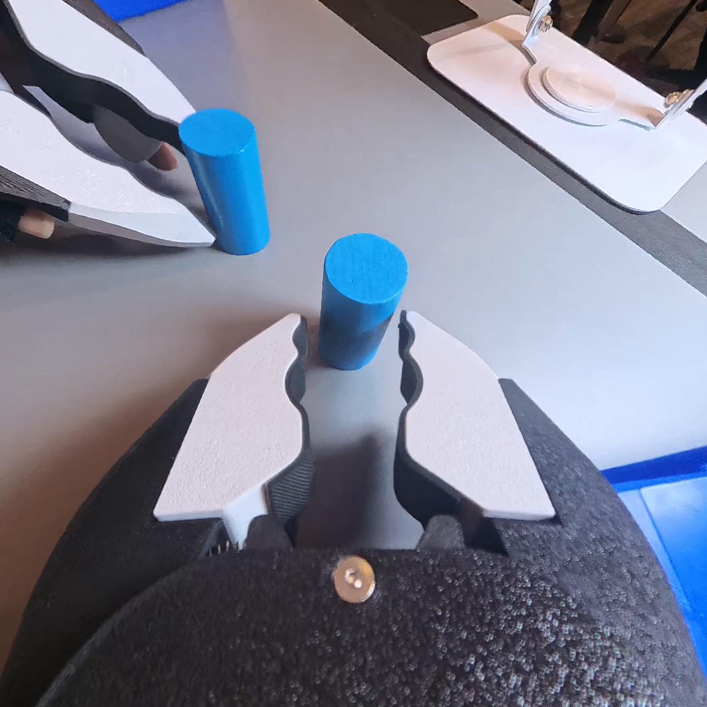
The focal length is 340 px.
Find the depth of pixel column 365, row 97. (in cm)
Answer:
Around 25.2 centimeters.
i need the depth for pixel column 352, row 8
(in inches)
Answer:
It's about 11.8 inches away.
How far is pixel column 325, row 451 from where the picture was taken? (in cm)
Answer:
Looks like 15.2 centimeters.
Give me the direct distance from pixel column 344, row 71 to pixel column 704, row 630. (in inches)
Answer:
Around 15.1 inches.
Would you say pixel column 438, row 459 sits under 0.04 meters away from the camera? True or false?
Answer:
False.
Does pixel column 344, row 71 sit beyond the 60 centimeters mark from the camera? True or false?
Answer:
False.
